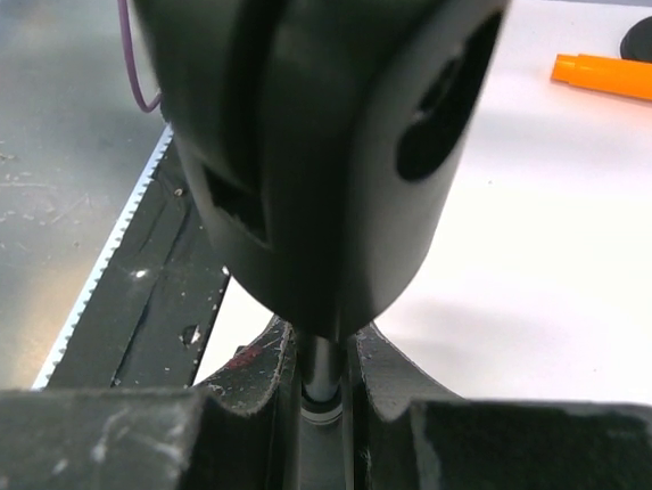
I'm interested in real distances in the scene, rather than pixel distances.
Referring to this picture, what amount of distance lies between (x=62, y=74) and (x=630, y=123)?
0.651m

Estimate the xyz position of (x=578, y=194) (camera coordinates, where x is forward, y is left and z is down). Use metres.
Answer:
(0.410, -0.238, -0.048)

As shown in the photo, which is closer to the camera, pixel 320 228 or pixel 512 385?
pixel 320 228

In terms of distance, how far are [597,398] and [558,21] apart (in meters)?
0.440

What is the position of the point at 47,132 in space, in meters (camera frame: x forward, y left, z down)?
(0.504, 0.313, -0.126)

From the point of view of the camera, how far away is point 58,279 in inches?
16.28

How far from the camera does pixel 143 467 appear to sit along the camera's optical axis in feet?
0.102

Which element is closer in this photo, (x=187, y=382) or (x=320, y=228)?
(x=320, y=228)

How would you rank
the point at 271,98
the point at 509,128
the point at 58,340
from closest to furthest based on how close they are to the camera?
1. the point at 271,98
2. the point at 58,340
3. the point at 509,128

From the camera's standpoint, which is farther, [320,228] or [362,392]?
[362,392]

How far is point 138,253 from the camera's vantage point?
41.8 cm

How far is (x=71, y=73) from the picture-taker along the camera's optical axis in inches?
21.65

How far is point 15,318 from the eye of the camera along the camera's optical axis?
0.399 meters

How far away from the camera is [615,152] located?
0.429 meters

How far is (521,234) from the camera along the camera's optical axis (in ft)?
1.301

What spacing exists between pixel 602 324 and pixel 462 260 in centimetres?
12.1

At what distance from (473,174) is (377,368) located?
1.250 ft

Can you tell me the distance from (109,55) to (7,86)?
126mm

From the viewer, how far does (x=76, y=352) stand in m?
0.376

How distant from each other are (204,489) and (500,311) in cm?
36.2

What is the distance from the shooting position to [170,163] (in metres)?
0.467

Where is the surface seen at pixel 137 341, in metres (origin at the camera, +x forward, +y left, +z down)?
(0.379, 0.159, 0.081)

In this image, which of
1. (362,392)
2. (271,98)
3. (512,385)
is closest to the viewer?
(271,98)
